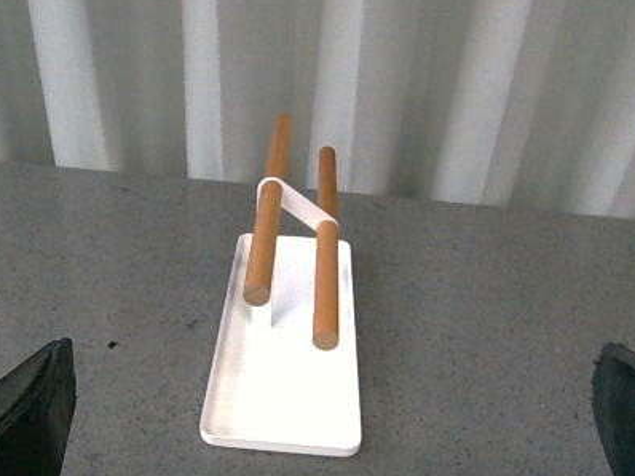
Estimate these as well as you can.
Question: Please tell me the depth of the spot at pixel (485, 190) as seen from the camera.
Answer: Depth: 71.7 centimeters.

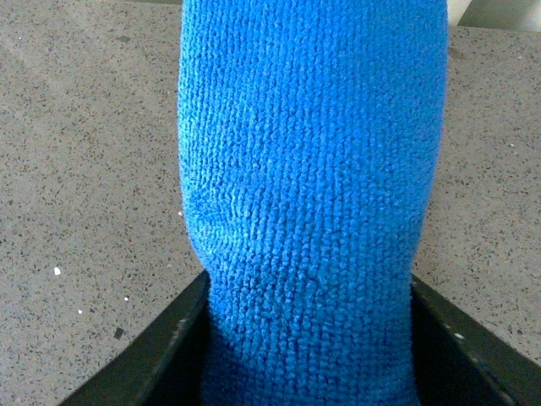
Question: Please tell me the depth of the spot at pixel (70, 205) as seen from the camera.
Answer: Depth: 26.6 centimeters.

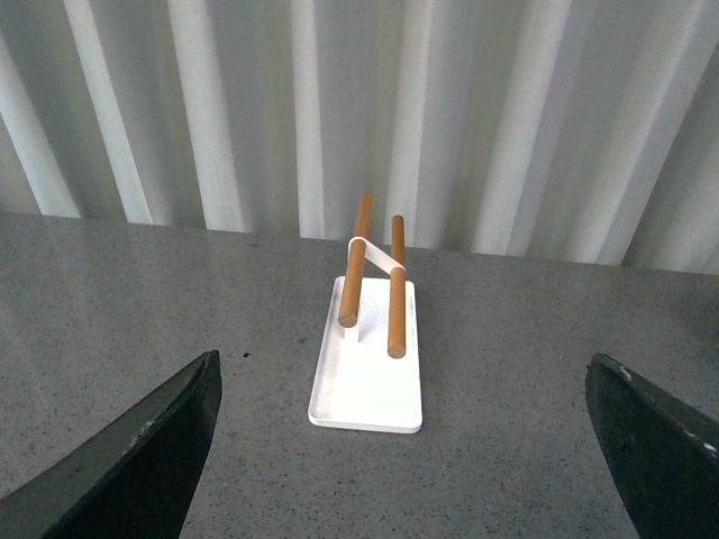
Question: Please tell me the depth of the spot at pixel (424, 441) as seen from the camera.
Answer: Depth: 40.6 centimeters.

